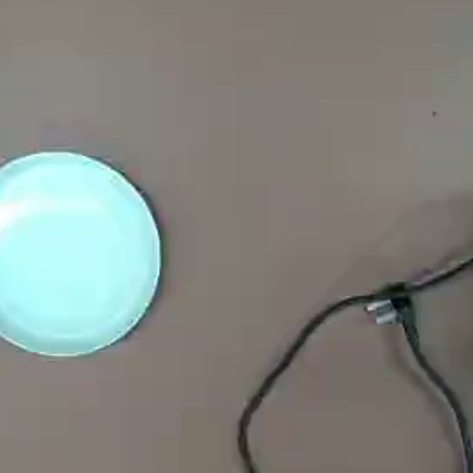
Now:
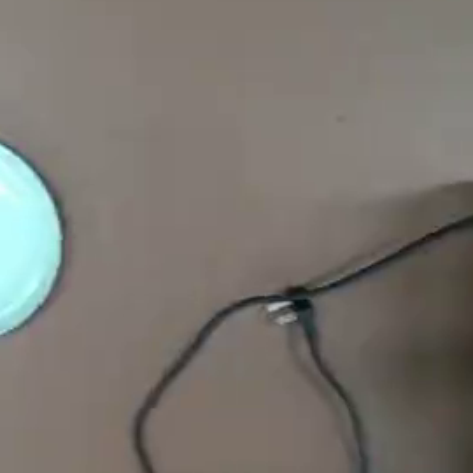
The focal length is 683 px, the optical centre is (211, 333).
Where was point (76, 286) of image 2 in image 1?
[176, 296]
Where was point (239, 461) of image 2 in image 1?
[342, 463]
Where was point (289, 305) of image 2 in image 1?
[388, 304]
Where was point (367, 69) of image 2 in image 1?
[457, 63]
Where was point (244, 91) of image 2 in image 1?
[334, 94]
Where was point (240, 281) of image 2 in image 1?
[338, 282]
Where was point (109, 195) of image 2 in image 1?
[205, 205]
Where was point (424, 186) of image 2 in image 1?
out of view
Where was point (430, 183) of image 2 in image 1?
out of view
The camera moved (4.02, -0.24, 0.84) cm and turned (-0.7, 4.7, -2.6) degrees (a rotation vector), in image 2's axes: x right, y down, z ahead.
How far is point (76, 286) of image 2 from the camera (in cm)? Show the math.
In image 1: (176, 296)
Lens distortion: small
With the camera's turn undone = (176, 296) rotated by (0.7, -4.7, 2.6) degrees = (121, 284)
Disparity in x = 121 - 76 = 45 px
Pixels from centre = 121 - 211 = -90 px
Depth = (focal length * move right - pixels from centre * move ahead) / disparity = (683 * 4.02 - (-90) * 0.84) / 45 = (2745.66 - (-75.6)) / 45 = 2821.26 / 45 = 62.7 cm
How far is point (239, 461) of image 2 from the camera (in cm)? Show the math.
In image 1: (342, 463)
Lens distortion: small
With the camera's turn undone = (342, 463) rotated by (0.7, -4.7, 2.6) degrees = (279, 457)
Disparity in x = 279 - 239 = 40 px
Pixels from centre = 279 - 211 = 68 px
Depth = (focal length * move right - pixels from centre * move ahead) / disparity = (683 * 4.02 - 68 * 0.84) / 40 = (2745.66 - 57.12) / 40 = 2688.54 / 40 = 67.2 cm
